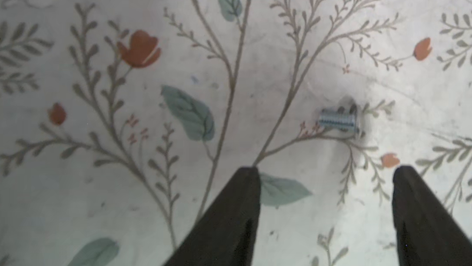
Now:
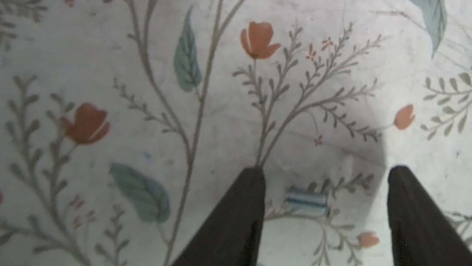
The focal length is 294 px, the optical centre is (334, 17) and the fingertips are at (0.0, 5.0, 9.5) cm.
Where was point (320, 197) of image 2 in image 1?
[348, 119]
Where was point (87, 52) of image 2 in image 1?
out of view
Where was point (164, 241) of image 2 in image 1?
[210, 158]
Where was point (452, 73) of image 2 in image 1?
[465, 9]
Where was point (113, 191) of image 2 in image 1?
[164, 111]
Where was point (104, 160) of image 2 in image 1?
[156, 82]
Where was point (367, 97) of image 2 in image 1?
[390, 30]
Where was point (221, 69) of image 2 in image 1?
[260, 1]
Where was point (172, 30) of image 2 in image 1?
out of view
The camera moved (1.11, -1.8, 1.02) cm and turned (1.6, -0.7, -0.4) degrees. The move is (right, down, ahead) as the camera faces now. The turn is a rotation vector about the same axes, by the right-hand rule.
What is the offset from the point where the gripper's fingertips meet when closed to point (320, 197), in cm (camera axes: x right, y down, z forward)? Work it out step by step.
Match in image 1: (348, 119)
Lens distortion: small
Without the rotation = (348, 119) rotated by (-1.6, 0.7, 0.4) degrees = (351, 128)
Shift in y = 128 - 197 = -69 px
Pixels from centre = 128 - 17 = 111 px
Depth = (focal length · move down - pixels from centre · move ahead) / shift = (294 · (-1.8) - 111 · 1.02) / (-69) = (-529.2 - 113.22) / (-69) = -642.42 / (-69) = 9.3 cm
Right of the camera ≈ -0.4 cm
Down from the camera ≈ 5.3 cm
Offset = (right, down, depth) - fingertips = (-0.4, 5.3, 9.3) - (0.0, 5.0, 9.5) = (-0.4, 0.3, -0.2) cm
Would the fingertips close on that exact spot? yes
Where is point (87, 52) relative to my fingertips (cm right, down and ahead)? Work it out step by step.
Match in image 1: out of view, so can't triangulate
Estimated depth ≈ 8.9 cm
Right of the camera = (x - centre x) · depth / focal length = (87 - 334) · 8.9 / 294 = -7.5 cm
Down from the camera = (y - centre y) · depth / focal length = (52 - 17) · 8.9 / 294 = 1.1 cm
Offset = (right, down, depth) - fingertips = (-7.5, 1.1, 8.9) - (0.0, 5.0, 9.5) = (-7.5, -3.9, -0.6) cm
Would the fingertips close on that exact spot? no
